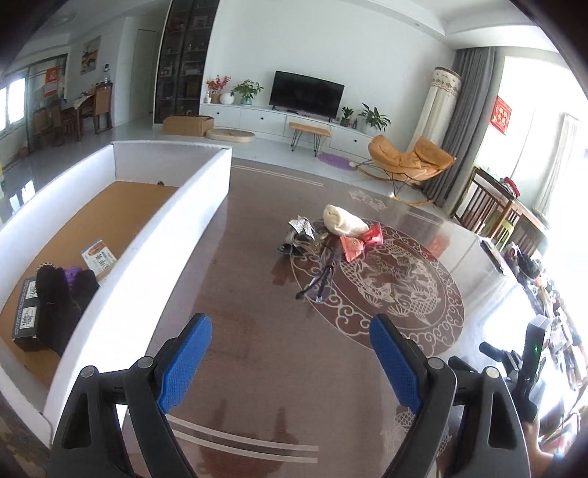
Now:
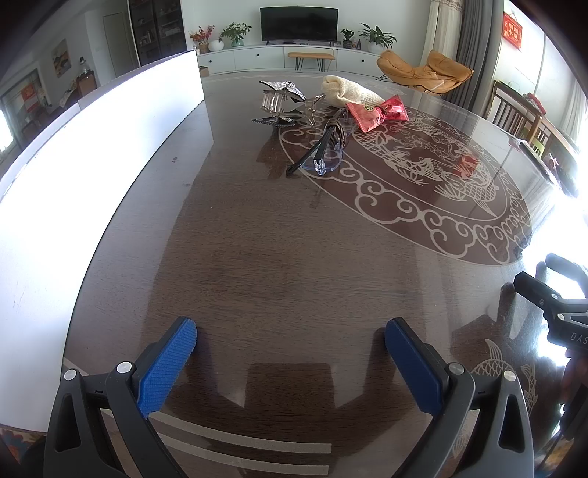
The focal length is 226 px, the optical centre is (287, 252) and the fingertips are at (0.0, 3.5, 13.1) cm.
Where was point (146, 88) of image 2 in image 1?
[199, 193]
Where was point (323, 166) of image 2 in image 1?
[321, 298]
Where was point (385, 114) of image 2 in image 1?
[366, 245]
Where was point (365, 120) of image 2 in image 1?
[350, 251]
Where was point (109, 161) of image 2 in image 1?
[172, 259]
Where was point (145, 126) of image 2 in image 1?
[193, 227]
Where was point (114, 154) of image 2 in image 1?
[175, 253]
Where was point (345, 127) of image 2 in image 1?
[335, 254]
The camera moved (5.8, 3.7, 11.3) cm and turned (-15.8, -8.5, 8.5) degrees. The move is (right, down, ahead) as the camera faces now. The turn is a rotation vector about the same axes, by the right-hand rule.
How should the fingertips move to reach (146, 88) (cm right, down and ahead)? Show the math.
Same point in image 1: (199, 193)
Lens distortion: too large to triangulate
Depth by eye ≈ 16.1 cm
Right of the camera ≈ -15.6 cm
Down from the camera ≈ -18.2 cm
Offset = (right, down, depth) − fingertips = (-15.6, -18.2, 16.1) − (0.0, 3.5, 13.1) = (-15.6, -21.7, 3.0) cm
Between the fingers? no
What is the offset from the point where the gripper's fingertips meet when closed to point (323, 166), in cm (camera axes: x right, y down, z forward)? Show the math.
Same point in image 1: (321, 298)
Lens distortion: too large to triangulate
Depth by eye ≈ 16.2 cm
Right of the camera ≈ 2.7 cm
Down from the camera ≈ -6.6 cm
Offset = (right, down, depth) − fingertips = (2.7, -6.6, 16.2) − (0.0, 3.5, 13.1) = (2.7, -10.1, 3.1) cm
Between the fingers? no
